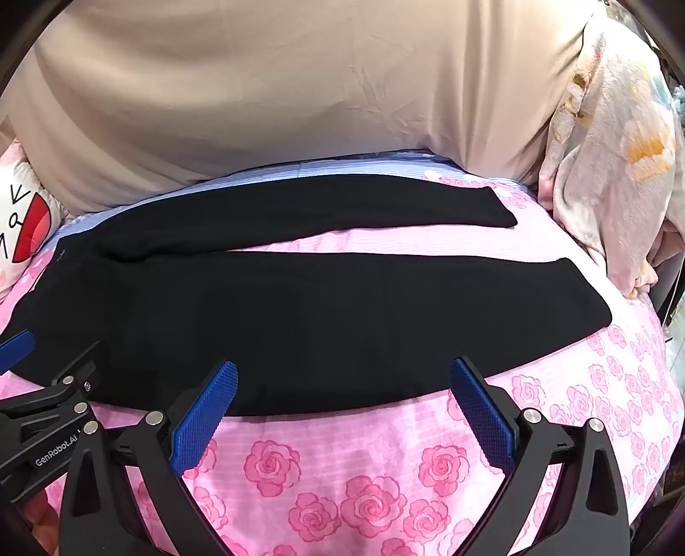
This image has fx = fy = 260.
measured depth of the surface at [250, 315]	0.231 meters
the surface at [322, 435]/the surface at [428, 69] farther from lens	The surface at [428, 69]
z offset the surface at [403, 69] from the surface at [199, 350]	0.115 meters
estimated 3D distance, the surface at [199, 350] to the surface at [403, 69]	0.485 meters
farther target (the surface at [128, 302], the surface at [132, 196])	The surface at [132, 196]
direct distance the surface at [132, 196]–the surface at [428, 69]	0.661 meters
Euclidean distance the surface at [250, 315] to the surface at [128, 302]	0.162 meters
